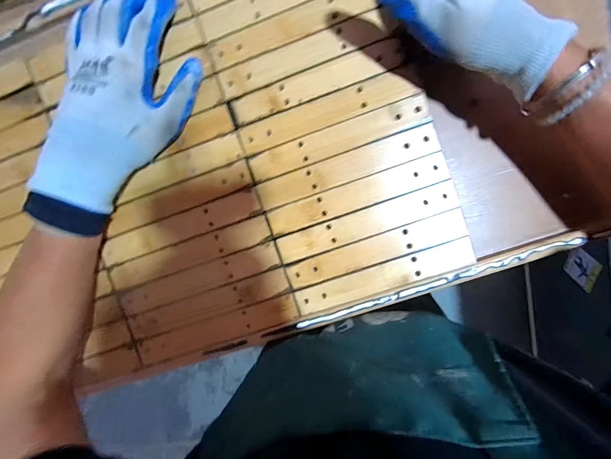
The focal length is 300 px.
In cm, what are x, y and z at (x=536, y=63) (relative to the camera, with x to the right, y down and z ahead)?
(16.3, -11.7, 21.1)

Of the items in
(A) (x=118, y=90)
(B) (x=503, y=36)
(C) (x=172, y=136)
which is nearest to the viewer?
(B) (x=503, y=36)

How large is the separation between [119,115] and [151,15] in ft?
0.309

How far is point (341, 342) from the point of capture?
275 millimetres

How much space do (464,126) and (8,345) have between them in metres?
0.449

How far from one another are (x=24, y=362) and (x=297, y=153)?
298mm

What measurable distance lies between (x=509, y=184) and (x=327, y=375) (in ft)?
0.829

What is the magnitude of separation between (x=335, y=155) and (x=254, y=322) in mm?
192

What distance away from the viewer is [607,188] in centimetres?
24.1

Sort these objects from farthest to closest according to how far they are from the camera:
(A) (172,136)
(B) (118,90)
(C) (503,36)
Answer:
(A) (172,136)
(B) (118,90)
(C) (503,36)

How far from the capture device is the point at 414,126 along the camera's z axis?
0.940 ft

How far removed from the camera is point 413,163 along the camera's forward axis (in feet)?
0.950

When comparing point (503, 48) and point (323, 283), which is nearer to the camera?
point (503, 48)

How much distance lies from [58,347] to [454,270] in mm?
382

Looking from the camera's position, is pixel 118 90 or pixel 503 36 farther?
pixel 118 90

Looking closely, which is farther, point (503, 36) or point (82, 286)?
point (82, 286)

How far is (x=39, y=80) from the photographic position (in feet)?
1.019

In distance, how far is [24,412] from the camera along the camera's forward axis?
0.805 feet

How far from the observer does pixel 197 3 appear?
290 millimetres

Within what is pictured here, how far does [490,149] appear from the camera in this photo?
0.295 m

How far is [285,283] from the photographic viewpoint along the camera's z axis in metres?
0.309

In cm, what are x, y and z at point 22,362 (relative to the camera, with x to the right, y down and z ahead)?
(-23.7, 11.1, 25.1)

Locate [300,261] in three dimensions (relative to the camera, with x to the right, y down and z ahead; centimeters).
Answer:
(-0.5, 3.3, 30.6)
